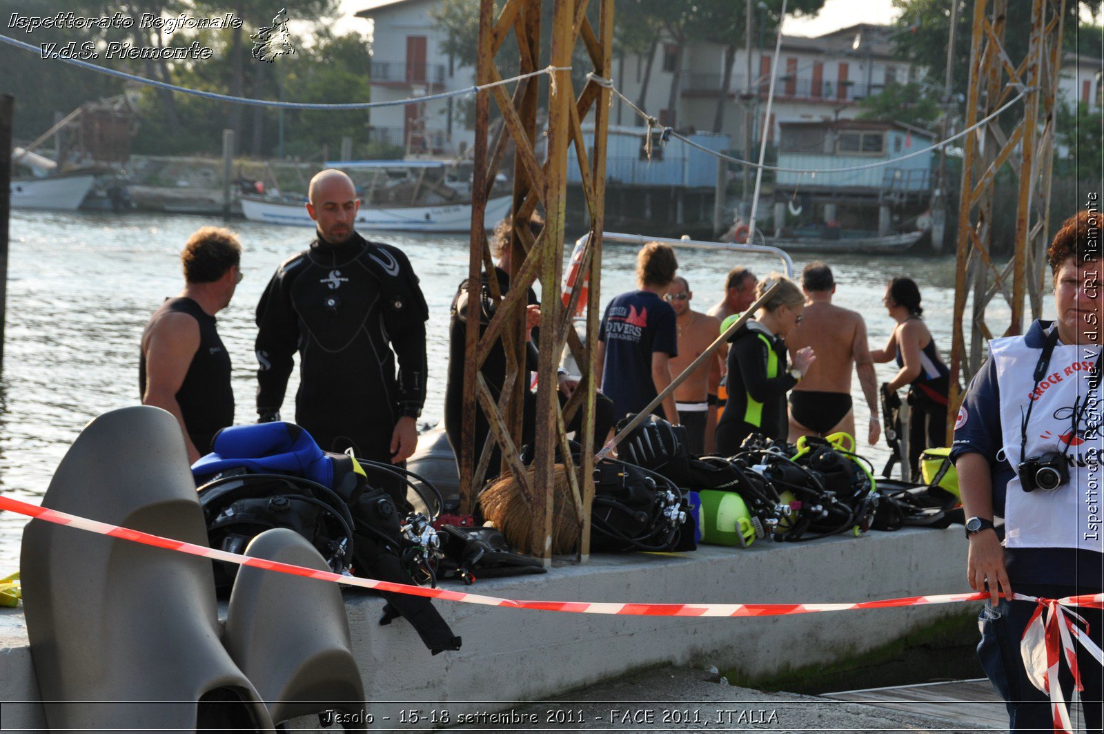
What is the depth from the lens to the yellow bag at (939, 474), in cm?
1329.7
